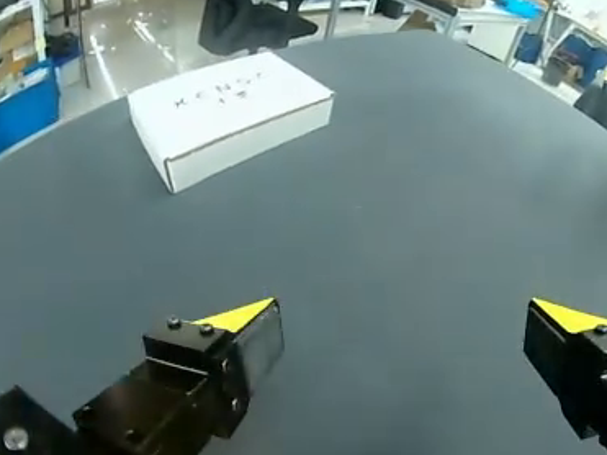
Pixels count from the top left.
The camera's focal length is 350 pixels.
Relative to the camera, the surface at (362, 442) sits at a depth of 18.4 centimeters.
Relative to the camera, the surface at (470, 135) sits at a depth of 41.0 centimeters.
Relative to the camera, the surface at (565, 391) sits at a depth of 6.7 centimeters.
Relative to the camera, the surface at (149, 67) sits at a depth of 200.3 centimeters.
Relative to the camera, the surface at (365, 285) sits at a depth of 26.0 centimeters.
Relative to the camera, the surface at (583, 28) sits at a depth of 237.3 centimeters.
